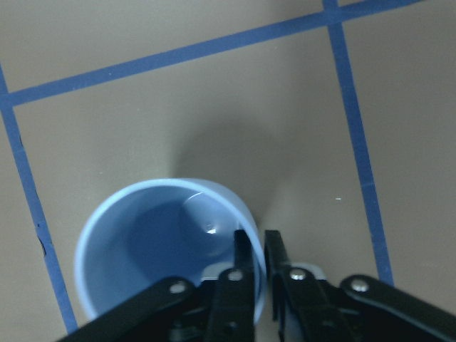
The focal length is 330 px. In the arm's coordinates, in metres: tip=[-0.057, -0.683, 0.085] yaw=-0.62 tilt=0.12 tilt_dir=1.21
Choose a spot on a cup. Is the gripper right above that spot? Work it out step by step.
Cup: at (159, 229)
Going straight down, the gripper lands at: (257, 250)
Error right in the picture ≈ -0.061 m
Error up in the picture ≈ -0.003 m
Picture right, in the arm's axes = (cos(yaw), sin(yaw)) = (cos(-0.62), sin(-0.62)) = (0.814, -0.581)
Picture up, in the arm's axes = (-sin(yaw), cos(yaw)) = (0.581, 0.814)
Move = error right · picture right + error up · picture up = -0.061 · (0.814, -0.581) + (-0.003) · (0.581, 0.814) = (-0.051, 0.033) m
Goal = tip + move = (-0.057, -0.683) + (-0.051, 0.033) = (-0.108, -0.650) m
Length of the move = √((-0.051)² + 0.033²) = 0.061 m
Lined up (within 0.02 m)? 0.061 ≥ 0.02, so no
